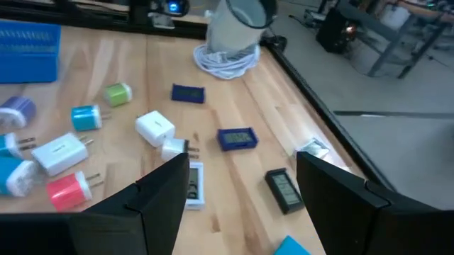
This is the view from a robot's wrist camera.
Relative to the end effector, the white cube at (154, 127) falls on the left.
Measured sideways from the fingers, the position of the small blue block at (289, 241) is six centimetres right.
The up/down offset of the small blue block at (289, 241) from the tool axis, in the end effector's frame, is sixteen centimetres down.
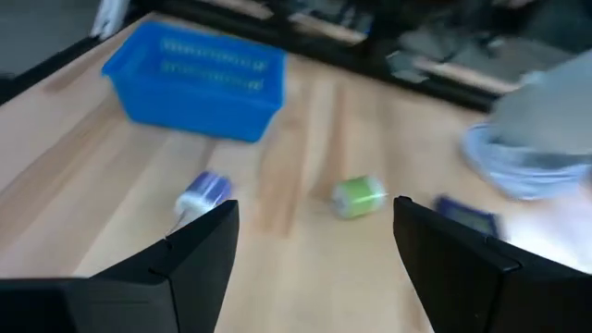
Relative to the end effector, the blue tray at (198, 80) falls on the left.
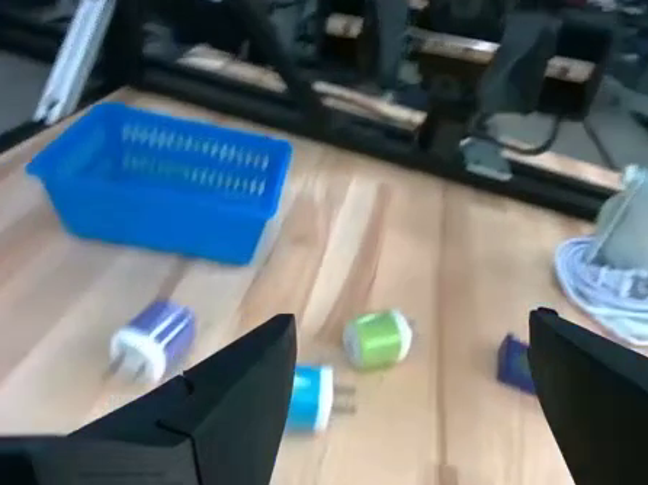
Relative to the end effector, the purple block at (515, 375) falls on the right.
